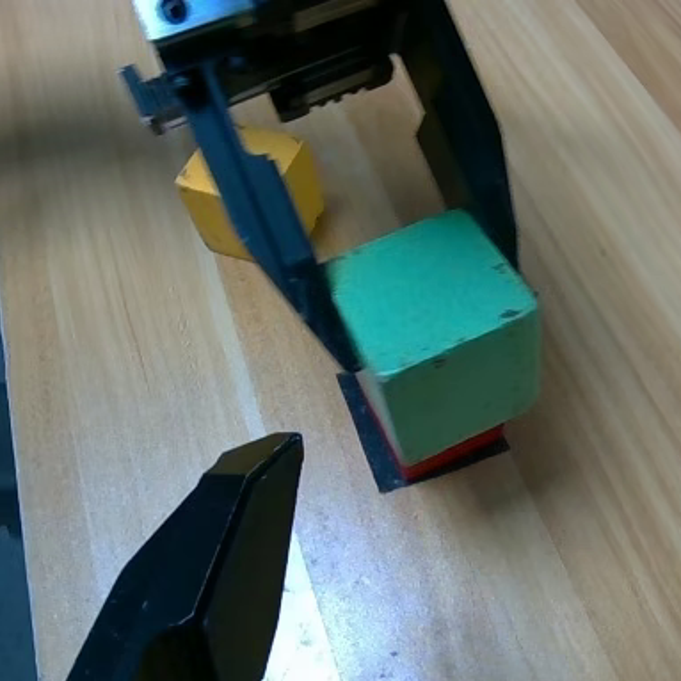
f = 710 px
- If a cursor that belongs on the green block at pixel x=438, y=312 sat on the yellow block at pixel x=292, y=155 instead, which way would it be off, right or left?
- Left
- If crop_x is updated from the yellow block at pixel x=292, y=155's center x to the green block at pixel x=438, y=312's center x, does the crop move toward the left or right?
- Right
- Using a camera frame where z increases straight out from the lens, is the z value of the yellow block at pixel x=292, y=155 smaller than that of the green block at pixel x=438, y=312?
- No
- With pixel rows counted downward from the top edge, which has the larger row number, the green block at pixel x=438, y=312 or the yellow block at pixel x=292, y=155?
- The green block
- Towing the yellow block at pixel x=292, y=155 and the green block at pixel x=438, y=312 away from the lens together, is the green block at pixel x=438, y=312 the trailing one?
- Yes
